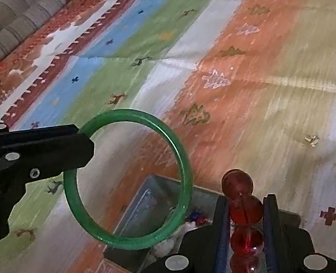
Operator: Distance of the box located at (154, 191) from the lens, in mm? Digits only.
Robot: 276
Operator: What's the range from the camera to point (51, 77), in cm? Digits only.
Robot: 57.8
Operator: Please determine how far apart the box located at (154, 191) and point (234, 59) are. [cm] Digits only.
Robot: 25.7
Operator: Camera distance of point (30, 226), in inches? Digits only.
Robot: 13.7
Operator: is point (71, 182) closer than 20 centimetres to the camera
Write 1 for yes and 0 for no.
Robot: 1
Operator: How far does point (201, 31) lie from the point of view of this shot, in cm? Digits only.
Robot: 50.7
